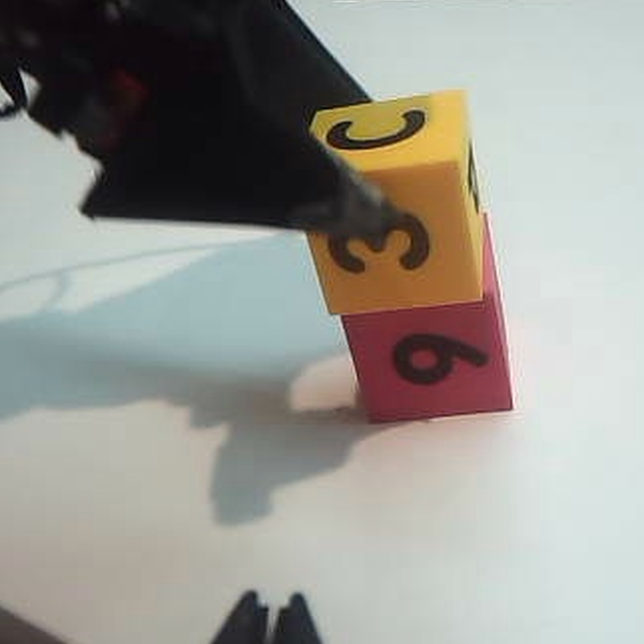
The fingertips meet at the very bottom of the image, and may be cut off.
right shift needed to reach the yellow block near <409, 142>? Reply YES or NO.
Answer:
YES
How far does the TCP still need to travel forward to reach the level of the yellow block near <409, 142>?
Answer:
Around 0.188 metres to go.
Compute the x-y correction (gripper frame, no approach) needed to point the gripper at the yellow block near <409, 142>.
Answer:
It's 0.020 metres right and 0.024 metres down in the gripper's frame.
